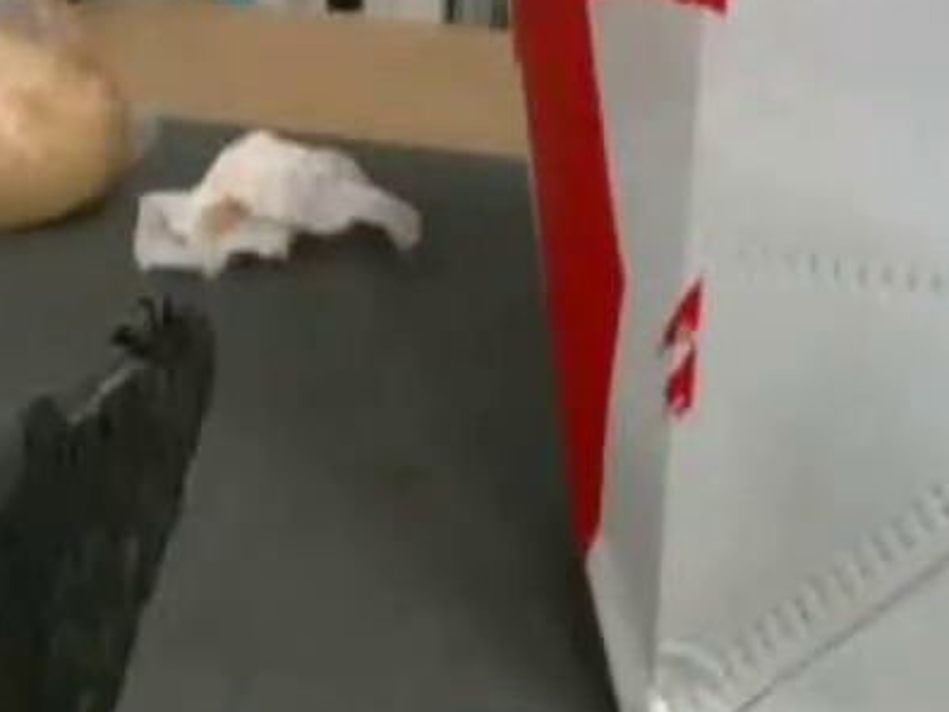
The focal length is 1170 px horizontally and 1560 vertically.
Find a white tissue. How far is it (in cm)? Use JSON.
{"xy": [271, 190], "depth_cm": 49.6}
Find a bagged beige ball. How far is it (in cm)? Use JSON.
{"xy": [25, 125], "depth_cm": 47.8}
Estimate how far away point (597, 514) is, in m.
0.281
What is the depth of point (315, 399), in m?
0.402
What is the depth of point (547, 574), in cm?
33.7
